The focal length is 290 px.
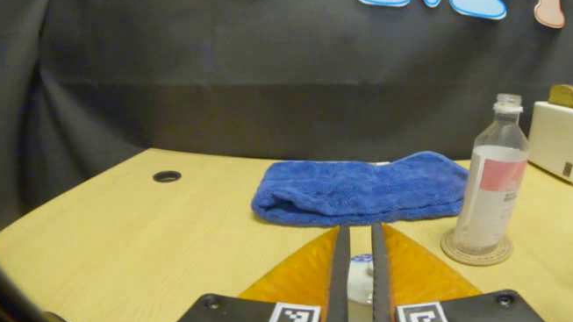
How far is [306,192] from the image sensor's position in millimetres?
427

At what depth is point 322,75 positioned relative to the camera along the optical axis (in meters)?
0.636

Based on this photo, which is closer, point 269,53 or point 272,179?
point 272,179

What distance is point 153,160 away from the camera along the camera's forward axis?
644mm

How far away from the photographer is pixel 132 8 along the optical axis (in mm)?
586

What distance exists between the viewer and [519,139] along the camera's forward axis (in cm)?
20.6

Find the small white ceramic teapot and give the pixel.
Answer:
(360, 309)

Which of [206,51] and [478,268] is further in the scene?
[206,51]

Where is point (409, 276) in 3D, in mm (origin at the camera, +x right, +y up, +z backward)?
(44, -55, -96)

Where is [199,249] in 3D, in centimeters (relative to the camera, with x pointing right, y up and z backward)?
(-10.8, -12.2, -31.2)

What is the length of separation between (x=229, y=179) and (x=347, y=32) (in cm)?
46.9

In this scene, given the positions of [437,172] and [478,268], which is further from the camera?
[437,172]

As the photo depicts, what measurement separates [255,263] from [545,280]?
0.314 meters

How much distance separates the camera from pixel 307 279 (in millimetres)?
105

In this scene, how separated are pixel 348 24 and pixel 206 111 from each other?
43.7 cm

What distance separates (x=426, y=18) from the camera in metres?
0.558

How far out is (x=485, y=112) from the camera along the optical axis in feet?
2.017

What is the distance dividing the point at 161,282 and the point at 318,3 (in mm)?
689
